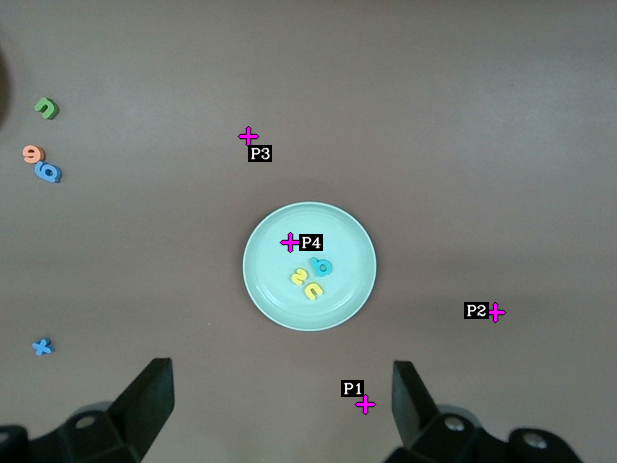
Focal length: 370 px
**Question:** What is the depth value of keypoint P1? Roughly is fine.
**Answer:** 24 in.

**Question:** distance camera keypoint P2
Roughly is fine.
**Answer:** 23 in.

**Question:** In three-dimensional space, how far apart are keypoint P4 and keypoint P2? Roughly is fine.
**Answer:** 14 in.

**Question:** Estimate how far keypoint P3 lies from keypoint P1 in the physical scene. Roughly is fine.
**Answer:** 19 in.

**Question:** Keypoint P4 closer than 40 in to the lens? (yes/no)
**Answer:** Yes.

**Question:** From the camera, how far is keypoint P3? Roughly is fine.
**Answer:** 22 in.

